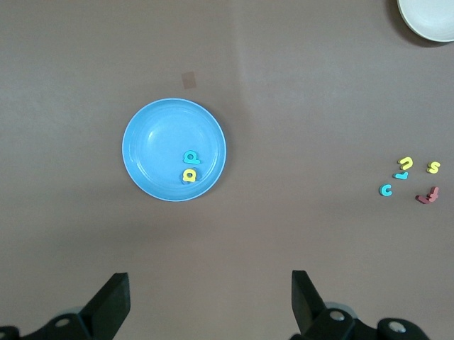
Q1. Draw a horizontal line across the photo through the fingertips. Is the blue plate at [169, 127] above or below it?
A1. above

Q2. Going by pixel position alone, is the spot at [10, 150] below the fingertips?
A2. no

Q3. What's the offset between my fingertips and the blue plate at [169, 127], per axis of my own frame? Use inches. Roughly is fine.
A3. 4 to the left / 5 up / 15 forward

